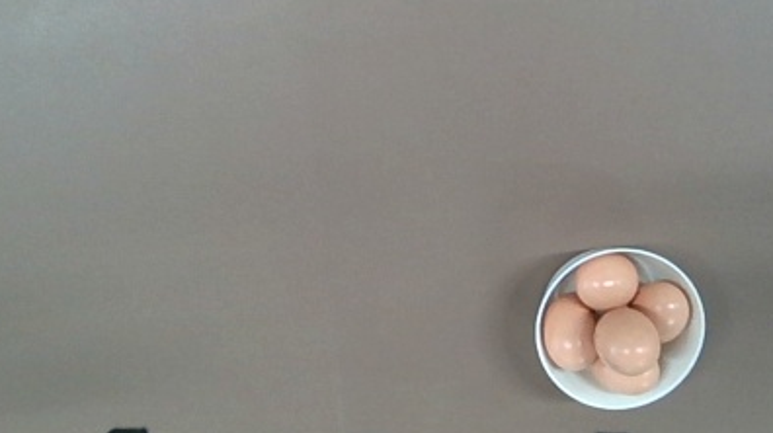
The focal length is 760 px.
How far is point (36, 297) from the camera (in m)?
0.568
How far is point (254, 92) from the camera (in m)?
0.541
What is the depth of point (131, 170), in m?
0.551
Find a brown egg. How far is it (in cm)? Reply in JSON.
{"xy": [569, 322], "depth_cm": 52.2}
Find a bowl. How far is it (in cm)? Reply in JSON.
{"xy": [682, 355], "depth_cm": 53.0}
